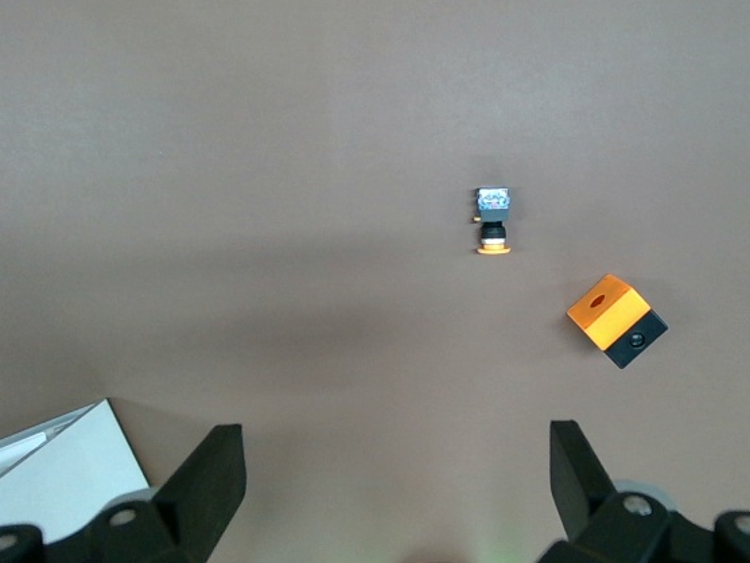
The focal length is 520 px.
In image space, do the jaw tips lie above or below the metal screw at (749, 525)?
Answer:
above
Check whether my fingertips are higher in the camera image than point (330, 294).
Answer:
no
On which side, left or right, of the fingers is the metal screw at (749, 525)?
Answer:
right
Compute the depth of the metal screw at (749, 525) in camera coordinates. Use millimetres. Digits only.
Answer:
95
